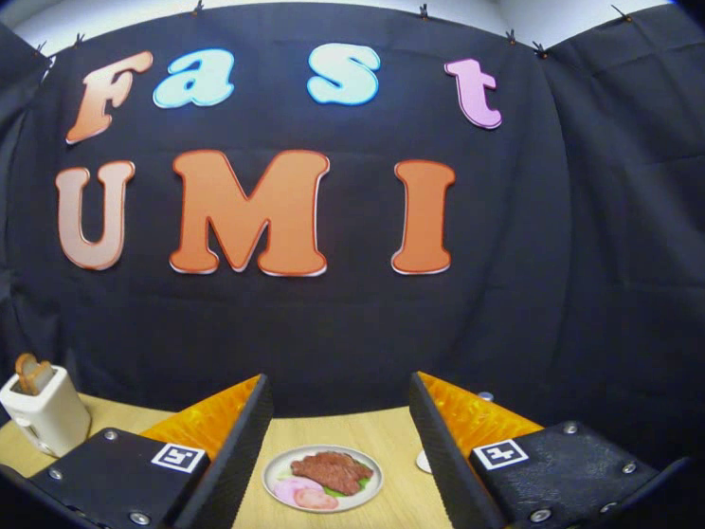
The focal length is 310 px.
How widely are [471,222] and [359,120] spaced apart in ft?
1.270

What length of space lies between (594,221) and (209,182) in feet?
3.510

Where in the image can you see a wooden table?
[406,504]

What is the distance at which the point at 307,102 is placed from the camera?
61.1cm

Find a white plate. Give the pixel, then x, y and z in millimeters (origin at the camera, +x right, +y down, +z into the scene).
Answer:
(274,471), at (-131, 416, 412)

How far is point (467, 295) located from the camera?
0.749 m

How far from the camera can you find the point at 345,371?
0.718 m

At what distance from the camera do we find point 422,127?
0.666 m

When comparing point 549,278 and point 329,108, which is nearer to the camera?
point 329,108

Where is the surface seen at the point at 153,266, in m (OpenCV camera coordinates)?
(-0.447, 0.011, 0.600)

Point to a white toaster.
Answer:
(47,410)

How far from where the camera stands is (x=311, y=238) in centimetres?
65.7

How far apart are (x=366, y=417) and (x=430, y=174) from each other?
66.5 centimetres

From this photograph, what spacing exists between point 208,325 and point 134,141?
0.537 metres

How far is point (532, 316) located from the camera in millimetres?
809

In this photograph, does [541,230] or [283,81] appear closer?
[283,81]

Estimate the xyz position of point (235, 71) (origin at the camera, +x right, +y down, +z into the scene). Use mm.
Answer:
(-278, -527, 567)

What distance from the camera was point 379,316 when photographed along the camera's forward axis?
28.03 inches

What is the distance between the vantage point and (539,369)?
857 mm
